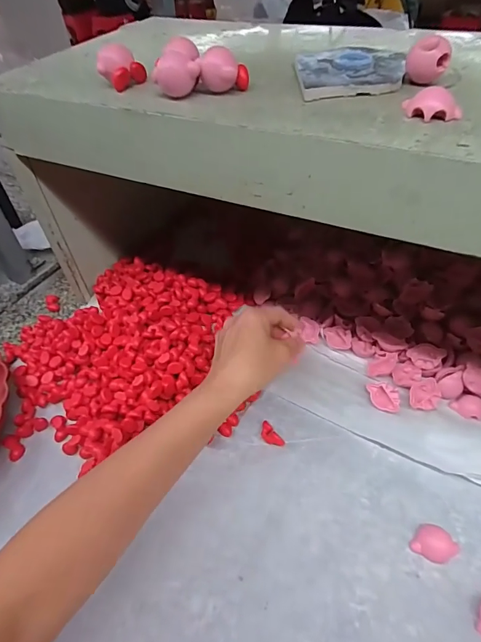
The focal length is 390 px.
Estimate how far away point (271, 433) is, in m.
0.407
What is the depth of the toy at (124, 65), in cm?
31.8
